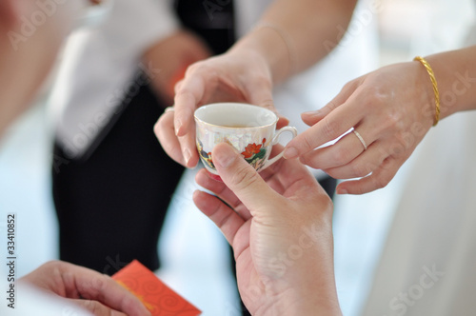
How far into the scene is the teacup located at (238,132), counting from the camera?

18.8 inches.

Jaw opening for the teacup located at (238,132)?

2.4 inches.

